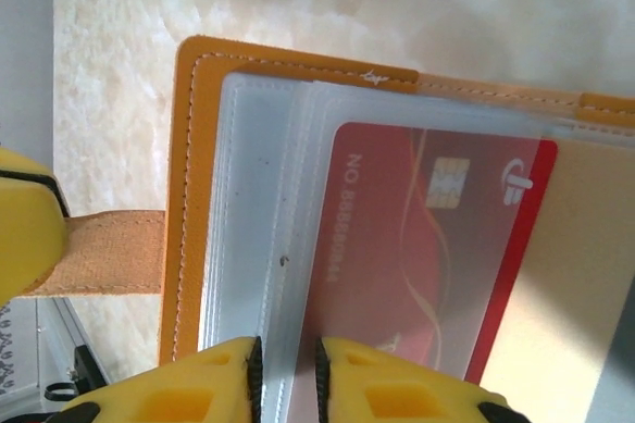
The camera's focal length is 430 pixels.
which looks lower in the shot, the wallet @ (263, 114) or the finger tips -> The finger tips.
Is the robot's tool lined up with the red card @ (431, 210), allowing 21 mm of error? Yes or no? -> No.
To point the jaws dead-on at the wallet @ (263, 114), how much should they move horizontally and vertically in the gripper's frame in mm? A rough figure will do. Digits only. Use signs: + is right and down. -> -5, -49
